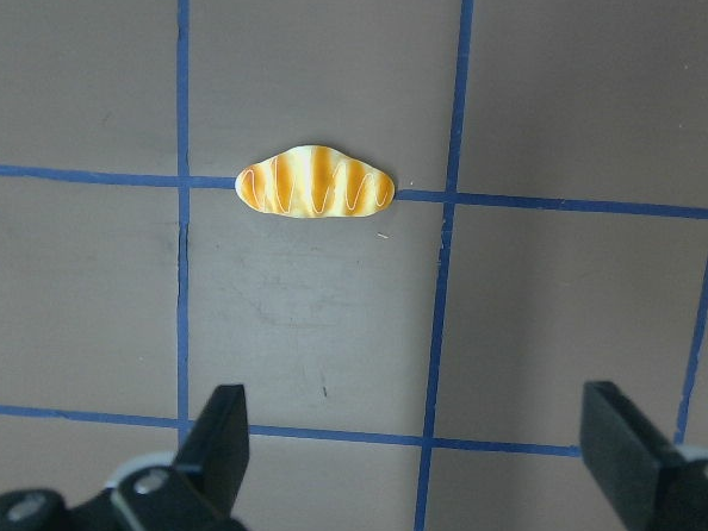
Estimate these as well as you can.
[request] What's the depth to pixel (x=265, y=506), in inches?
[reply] 22.7 in
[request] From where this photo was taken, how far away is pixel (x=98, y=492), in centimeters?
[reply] 58.4 cm
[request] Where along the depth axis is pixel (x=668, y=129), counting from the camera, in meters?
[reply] 0.474 m
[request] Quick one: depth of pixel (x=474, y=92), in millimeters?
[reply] 478 mm
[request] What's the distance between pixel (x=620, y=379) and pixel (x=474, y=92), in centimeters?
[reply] 30.2 cm
